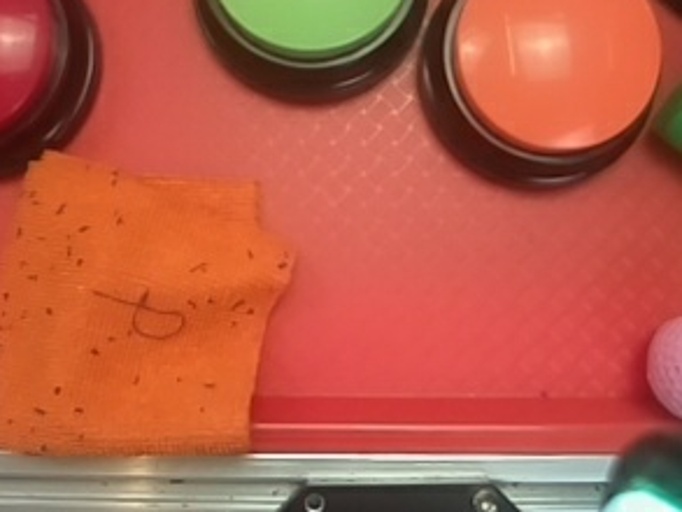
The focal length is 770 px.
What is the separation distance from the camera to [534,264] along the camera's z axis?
0.29 metres

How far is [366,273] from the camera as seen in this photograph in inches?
11.47

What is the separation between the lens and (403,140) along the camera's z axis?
0.29 m

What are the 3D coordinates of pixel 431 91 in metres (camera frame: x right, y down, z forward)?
(0.033, -0.060, 0.281)

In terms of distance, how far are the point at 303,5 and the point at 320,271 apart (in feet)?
0.31

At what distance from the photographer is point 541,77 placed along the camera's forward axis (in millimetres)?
261

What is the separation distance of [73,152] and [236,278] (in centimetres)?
8.2

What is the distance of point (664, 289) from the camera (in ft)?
0.96

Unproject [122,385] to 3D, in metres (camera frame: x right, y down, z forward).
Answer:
(-0.077, 0.046, 0.269)

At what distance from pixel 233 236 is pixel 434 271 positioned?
7.6 centimetres

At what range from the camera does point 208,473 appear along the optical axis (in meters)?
0.29

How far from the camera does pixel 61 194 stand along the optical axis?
0.28 meters

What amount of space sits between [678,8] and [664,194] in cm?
7.5

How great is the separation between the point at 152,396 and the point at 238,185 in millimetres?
84

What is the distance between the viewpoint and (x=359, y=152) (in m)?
0.29

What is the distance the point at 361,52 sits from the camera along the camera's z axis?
10.71 inches

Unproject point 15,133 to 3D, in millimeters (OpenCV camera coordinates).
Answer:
(-118, -45, 276)

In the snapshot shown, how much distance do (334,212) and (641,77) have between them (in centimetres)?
11.8
